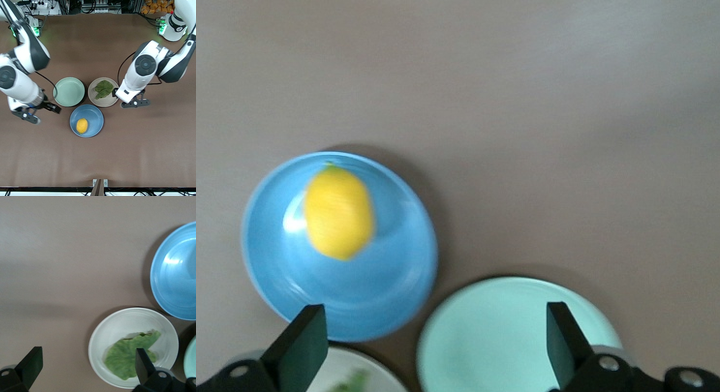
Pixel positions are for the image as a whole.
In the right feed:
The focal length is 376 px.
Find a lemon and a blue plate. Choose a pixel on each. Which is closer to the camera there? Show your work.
Lemon: at (339, 212), depth ≈ 32.0 cm
Blue plate: at (393, 297), depth ≈ 38.2 cm
Compare the depths: 32.0 < 38.2
Closer to the camera: lemon
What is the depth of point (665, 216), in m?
0.355
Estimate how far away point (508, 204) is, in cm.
36.8
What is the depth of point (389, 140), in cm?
36.8
